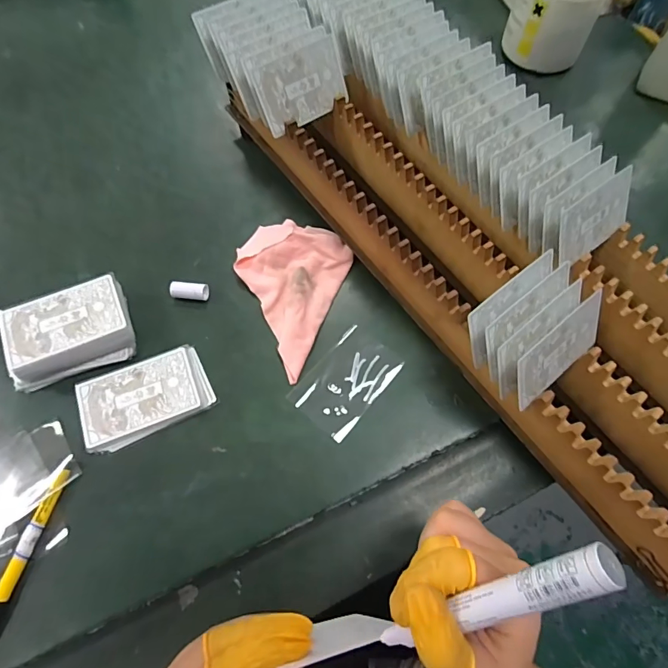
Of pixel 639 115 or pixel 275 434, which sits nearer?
pixel 275 434

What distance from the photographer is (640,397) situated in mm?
275

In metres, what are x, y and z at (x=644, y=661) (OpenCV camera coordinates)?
(0.669, 0.704, 0.834)

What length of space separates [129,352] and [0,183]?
0.235 meters

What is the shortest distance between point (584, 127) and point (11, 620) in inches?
26.11

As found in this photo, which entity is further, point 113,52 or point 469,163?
point 113,52

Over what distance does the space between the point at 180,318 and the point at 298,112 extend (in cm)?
20.9

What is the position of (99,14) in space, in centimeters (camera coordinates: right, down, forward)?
(-29.2, -40.1, 56.0)

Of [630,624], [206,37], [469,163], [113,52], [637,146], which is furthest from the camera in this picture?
[630,624]

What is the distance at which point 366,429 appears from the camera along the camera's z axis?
0.328m

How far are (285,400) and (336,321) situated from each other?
3.29 inches

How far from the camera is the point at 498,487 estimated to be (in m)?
0.316

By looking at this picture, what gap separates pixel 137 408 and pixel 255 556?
5.64 inches

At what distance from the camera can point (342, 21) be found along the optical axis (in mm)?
385

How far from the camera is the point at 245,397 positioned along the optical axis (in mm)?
339

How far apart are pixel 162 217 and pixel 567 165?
362 mm

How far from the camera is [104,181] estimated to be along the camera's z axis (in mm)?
437

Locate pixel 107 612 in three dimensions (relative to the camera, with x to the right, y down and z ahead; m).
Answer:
(-0.150, 0.187, 0.284)

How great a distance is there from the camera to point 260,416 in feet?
1.086

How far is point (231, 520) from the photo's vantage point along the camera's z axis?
11.88 inches

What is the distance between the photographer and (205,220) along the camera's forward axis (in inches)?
16.33

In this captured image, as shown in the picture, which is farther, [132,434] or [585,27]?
[585,27]

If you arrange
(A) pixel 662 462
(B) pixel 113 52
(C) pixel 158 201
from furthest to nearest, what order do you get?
(B) pixel 113 52
(C) pixel 158 201
(A) pixel 662 462
